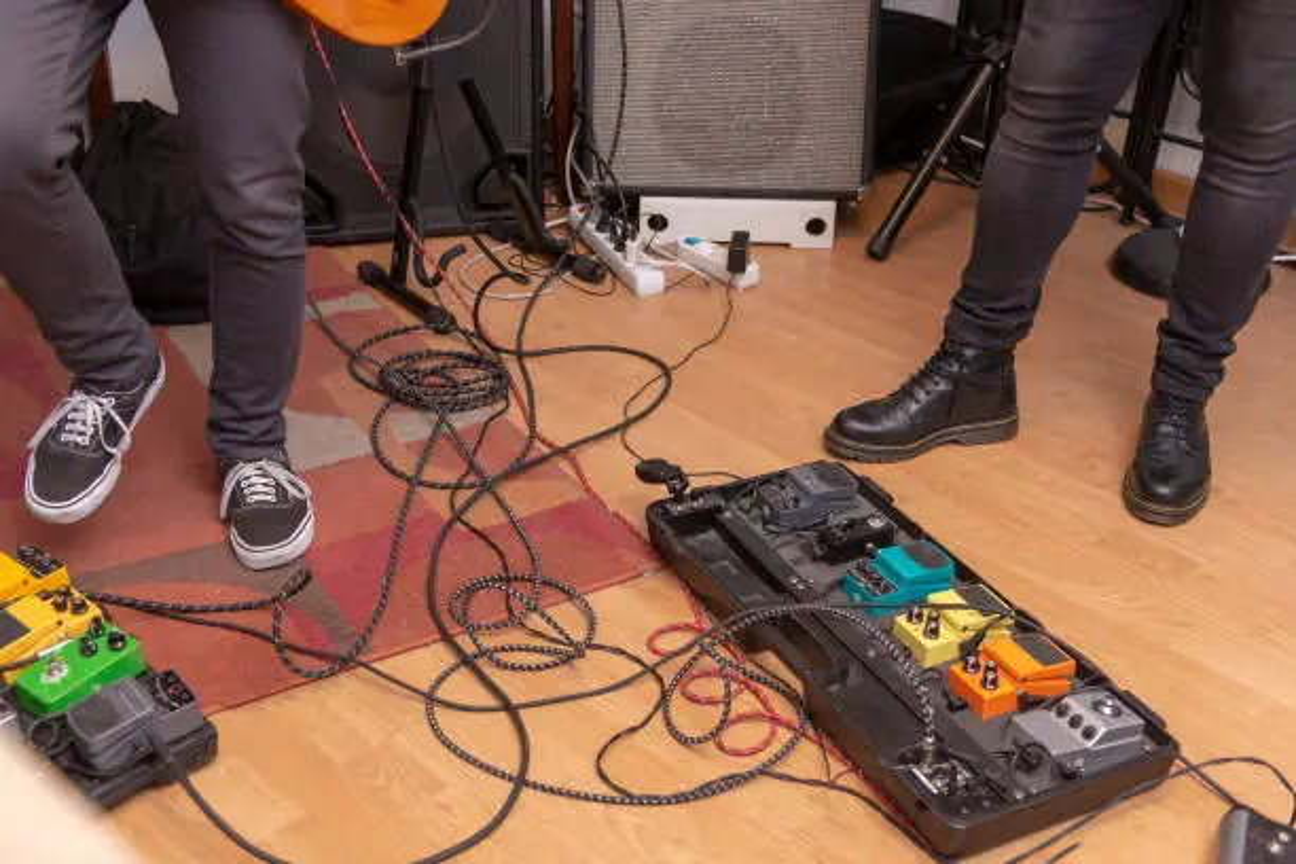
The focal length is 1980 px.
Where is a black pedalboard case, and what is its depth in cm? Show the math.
Position in the image: (911, 657)
Opposite edges: (678, 492), (1106, 801)
Apparent size = sqrt((1106 - 678)^2 + (801 - 492)^2) = 528 px
Physical size ≈ 60.5 cm
Distance from the camera = focal length * physical size / apparent size = 1980 * 60.5 / 528 = 226.9 cm
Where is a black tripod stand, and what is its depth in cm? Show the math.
Position in the image: (411, 193)
Opposite edges: (430, 49), (454, 327)
Apparent size = sqrt((454 - 430)^2 + (327 - 49)^2) = 279 px
Physical size ≈ 45.1 cm
Distance from the camera = focal length * physical size / apparent size = 1980 * 45.1 / 279 = 320.1 cm
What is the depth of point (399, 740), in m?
2.251
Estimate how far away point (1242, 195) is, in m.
2.560
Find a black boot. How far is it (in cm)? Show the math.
Position in the image: (932, 409)
Opposite edges: (829, 447), (1015, 378)
Apparent size = sqrt((1015 - 829)^2 + (447 - 378)^2) = 198 px
Physical size ≈ 28.0 cm
Distance from the camera = focal length * physical size / apparent size = 1980 * 28.0 / 198 = 280.0 cm
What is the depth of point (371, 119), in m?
3.364
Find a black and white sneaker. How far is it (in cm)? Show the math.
Position in the image: (85, 447)
Opposite edges: (34, 515), (159, 354)
Apparent size = sqrt((159 - 34)^2 + (515 - 354)^2) = 204 px
Physical size ≈ 25.5 cm
Distance from the camera = focal length * physical size / apparent size = 1980 * 25.5 / 204 = 247.5 cm
